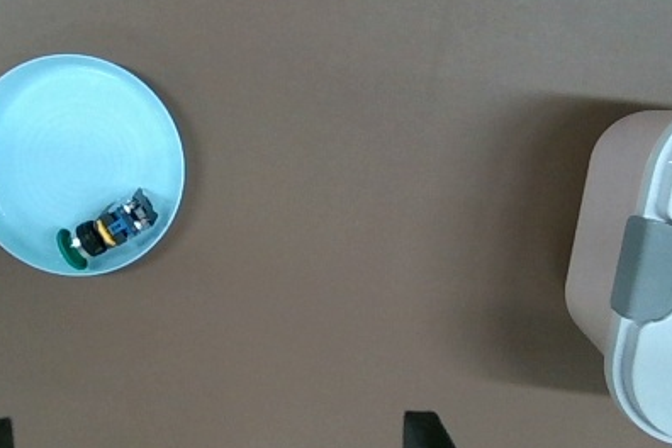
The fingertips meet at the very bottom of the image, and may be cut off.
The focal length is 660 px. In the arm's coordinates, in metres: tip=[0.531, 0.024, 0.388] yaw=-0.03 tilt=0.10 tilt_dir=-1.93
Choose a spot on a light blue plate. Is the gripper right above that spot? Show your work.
Light blue plate: at (70, 133)
Where the gripper would land: (257, 167)
Gap right in the picture ≈ -0.156 m
Gap up in the picture ≈ 0.032 m
Picture right, in the arm's axes = (cos(yaw), sin(yaw)) = (cos(-0.03), sin(-0.03)) = (1.000, -0.030)
Picture up, in the arm's axes = (-sin(yaw), cos(yaw)) = (0.030, 1.000)
Move = gap right * picture right + gap up * picture up = -0.156 * (1.000, -0.030) + 0.032 * (0.030, 1.000) = (-0.155, 0.037) m
New position = tip + move = (0.531, 0.024) + (-0.155, 0.037) = (0.376, 0.061) m
Distance to move = sqrt((-0.155)^2 + 0.037^2) = 0.159 m
Lined up (within 0.02 m)? 0.159 >= 0.02, so no
